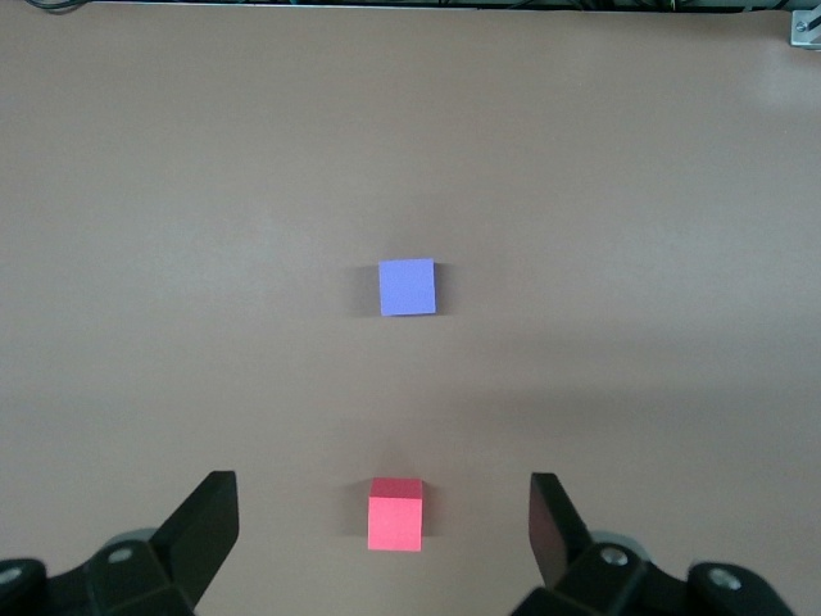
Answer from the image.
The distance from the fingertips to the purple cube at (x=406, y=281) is 39.8 centimeters.
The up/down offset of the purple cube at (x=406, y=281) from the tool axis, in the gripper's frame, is 6.3 centimeters up.
